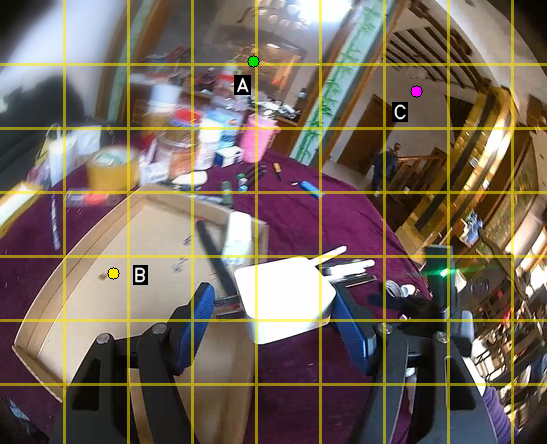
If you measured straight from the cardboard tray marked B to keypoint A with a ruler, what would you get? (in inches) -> 56.5
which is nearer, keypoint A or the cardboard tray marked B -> cardboard tray marked B
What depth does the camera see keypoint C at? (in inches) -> 128.7
